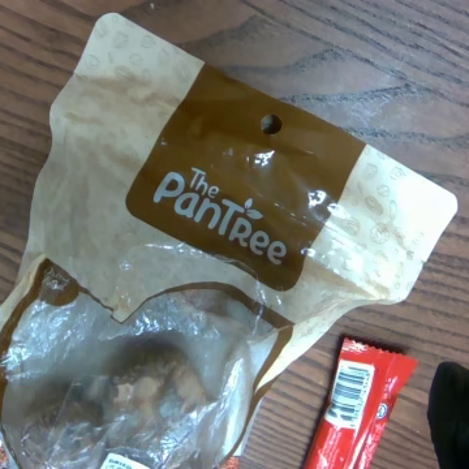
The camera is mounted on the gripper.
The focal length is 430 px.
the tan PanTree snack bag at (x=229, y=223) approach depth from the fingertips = 70 mm
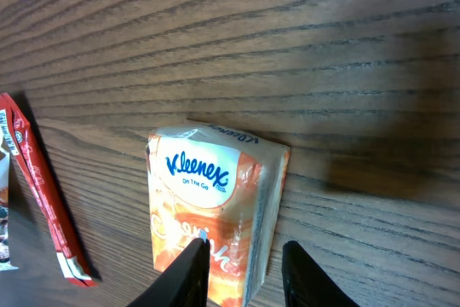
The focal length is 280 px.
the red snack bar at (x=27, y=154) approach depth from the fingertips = 98 mm
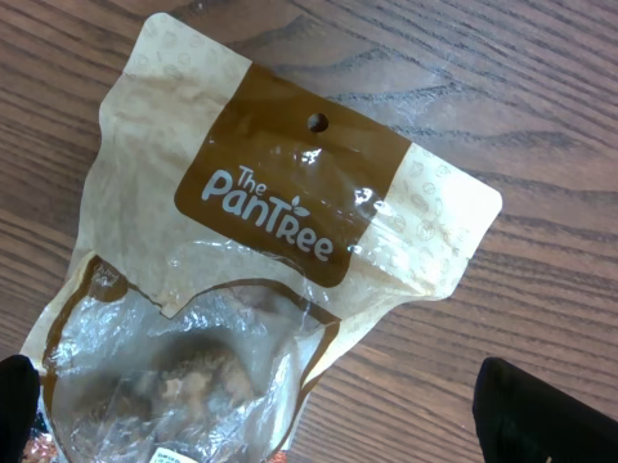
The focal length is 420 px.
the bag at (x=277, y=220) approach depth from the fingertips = 71 mm
